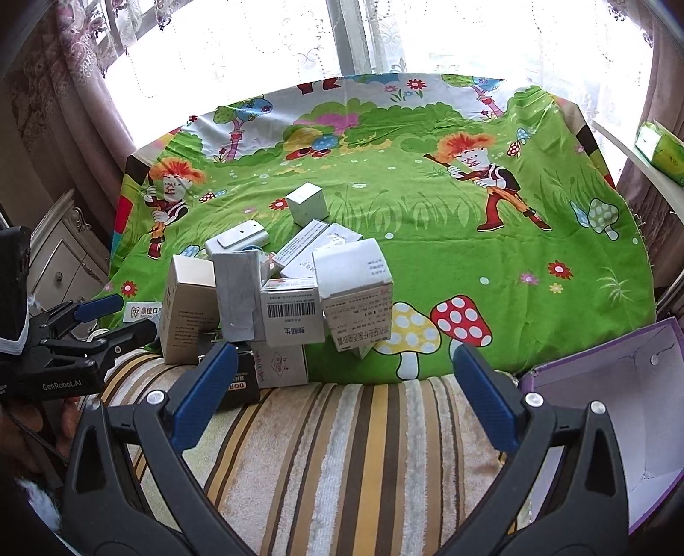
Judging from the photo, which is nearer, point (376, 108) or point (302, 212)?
point (302, 212)

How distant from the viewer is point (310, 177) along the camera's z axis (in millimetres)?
445

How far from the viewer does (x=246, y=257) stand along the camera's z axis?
0.173 m

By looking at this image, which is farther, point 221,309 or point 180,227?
point 180,227

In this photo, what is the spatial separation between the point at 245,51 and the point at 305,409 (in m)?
0.725

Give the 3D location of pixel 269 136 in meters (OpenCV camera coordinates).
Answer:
(-0.175, -0.296, 0.534)

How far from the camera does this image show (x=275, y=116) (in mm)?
533

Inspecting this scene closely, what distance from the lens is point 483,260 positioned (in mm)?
264

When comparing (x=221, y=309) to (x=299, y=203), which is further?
(x=299, y=203)

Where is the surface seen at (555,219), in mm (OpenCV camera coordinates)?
(288, -64, 275)

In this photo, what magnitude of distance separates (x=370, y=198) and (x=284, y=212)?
0.421ft

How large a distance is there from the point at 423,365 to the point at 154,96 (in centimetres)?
89.7

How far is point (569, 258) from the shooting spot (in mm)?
237

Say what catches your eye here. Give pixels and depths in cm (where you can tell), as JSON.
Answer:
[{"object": "open purple box", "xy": [655, 421]}, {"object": "striped towel", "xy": [342, 453], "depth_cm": 11.8}]

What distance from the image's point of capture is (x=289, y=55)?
487mm

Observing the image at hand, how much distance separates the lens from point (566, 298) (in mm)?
205

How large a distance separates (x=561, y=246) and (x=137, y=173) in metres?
0.722

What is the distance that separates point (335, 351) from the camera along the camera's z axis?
9.01 inches
